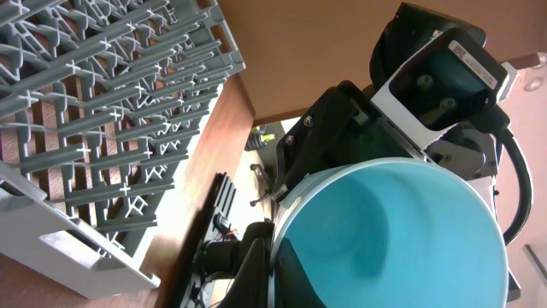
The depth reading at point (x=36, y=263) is 25.9 cm.
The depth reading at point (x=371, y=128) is 18.1 cm.
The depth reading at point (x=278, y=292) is 6.4 cm.
